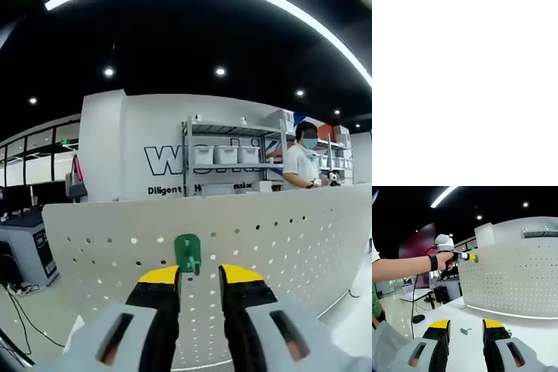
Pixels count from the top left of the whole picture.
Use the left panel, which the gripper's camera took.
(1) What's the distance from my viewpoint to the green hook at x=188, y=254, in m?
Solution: 0.155 metres
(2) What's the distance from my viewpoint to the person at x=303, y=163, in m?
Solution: 1.314 metres
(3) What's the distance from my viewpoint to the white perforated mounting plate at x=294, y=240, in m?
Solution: 0.184 metres
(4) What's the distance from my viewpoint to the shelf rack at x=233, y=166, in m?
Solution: 2.141 metres
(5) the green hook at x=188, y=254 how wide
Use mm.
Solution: 25 millimetres
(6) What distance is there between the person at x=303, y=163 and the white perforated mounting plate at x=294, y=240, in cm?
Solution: 147.1 centimetres
